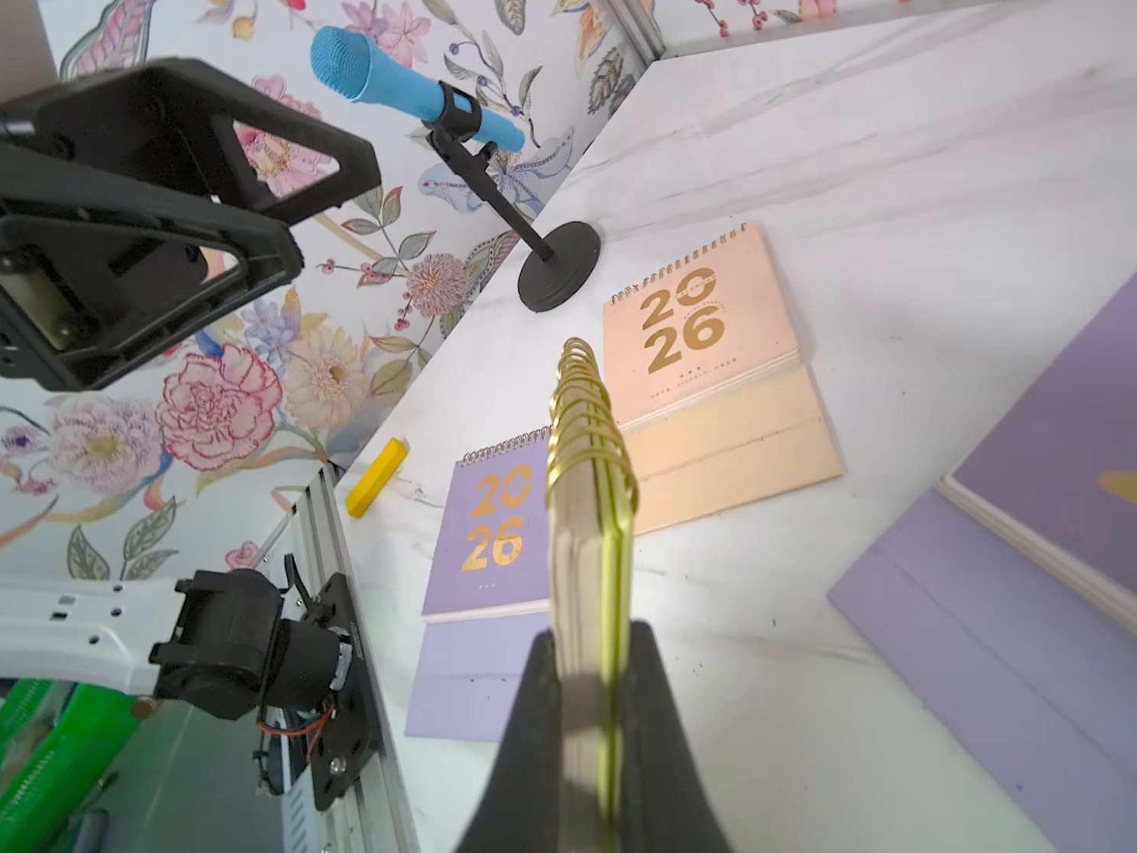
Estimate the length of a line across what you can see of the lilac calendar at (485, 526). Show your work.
Physical span ≈ 14.3 cm
Endpoints: (485, 448), (486, 616)
Span in pixels = √((486 - 485)² + (616 - 448)²) = 168 px
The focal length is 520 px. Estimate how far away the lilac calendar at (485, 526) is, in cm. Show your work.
Distance = focal length × physical span / span in pixels = 520 × 14.3 / 168 = 44.3 cm
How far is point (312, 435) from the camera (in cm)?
72.7
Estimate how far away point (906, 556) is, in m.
0.254
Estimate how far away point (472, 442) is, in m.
0.535
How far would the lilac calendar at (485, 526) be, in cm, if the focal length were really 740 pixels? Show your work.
Distance = focal length × physical span / span in pixels = 740 × 14.3 / 168 = 63.0 cm
